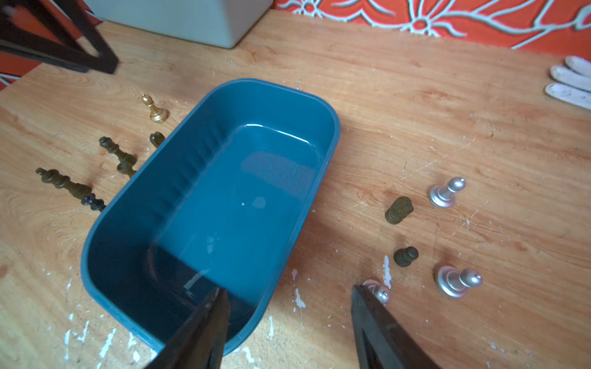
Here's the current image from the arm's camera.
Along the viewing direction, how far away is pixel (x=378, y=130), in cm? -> That's 29.0 cm.
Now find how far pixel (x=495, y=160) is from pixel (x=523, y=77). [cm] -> About 17.5 cm.
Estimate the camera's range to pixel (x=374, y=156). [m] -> Close to 0.270 m.
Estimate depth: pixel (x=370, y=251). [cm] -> Roughly 21.6 cm from the viewpoint.
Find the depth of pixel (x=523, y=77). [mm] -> Close to 317 mm.
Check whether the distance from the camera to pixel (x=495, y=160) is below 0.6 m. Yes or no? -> Yes.
